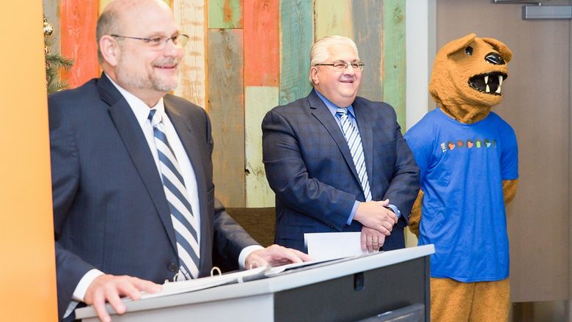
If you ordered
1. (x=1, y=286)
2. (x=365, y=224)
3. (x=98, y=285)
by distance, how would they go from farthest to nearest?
(x=365, y=224) → (x=98, y=285) → (x=1, y=286)

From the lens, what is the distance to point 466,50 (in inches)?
154

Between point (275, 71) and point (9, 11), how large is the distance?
3.06 m

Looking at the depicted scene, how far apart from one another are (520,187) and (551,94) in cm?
54

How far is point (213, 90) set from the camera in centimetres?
427

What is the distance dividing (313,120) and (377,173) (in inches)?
13.1

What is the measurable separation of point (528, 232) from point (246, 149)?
1653mm

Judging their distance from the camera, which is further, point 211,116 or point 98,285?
point 211,116

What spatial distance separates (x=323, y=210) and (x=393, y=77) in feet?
4.52

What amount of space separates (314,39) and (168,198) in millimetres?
2509

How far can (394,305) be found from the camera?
164 cm

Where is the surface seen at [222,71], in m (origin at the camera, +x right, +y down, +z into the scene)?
(-0.33, -0.46, 4.27)

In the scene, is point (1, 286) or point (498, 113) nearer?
point (1, 286)

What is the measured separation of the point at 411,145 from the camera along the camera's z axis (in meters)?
3.80

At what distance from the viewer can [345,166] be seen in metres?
3.26

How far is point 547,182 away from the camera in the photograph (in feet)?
15.2

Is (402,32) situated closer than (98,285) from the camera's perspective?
No

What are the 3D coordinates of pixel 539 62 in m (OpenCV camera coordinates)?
(1.40, -0.54, 4.57)

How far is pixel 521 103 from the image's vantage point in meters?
4.57

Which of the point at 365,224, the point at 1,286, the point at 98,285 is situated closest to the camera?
the point at 1,286

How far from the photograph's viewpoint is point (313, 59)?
3533mm

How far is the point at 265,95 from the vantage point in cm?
429

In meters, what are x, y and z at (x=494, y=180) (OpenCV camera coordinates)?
(0.96, 0.09, 3.80)
